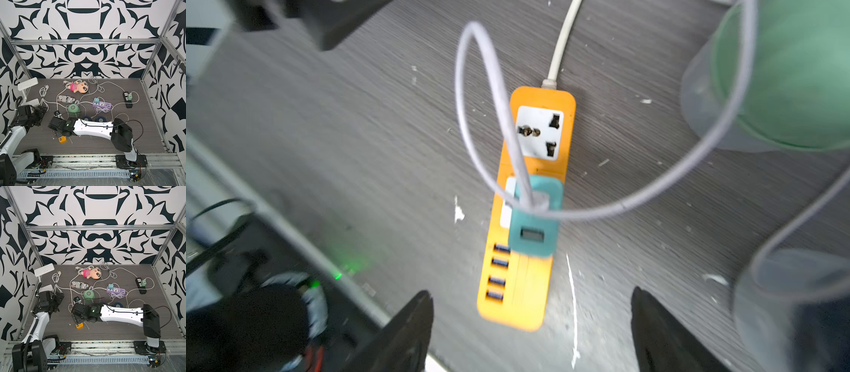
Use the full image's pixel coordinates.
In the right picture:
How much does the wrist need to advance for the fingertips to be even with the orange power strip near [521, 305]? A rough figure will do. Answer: 4 cm in the pointing direction.
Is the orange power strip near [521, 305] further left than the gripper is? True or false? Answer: True.
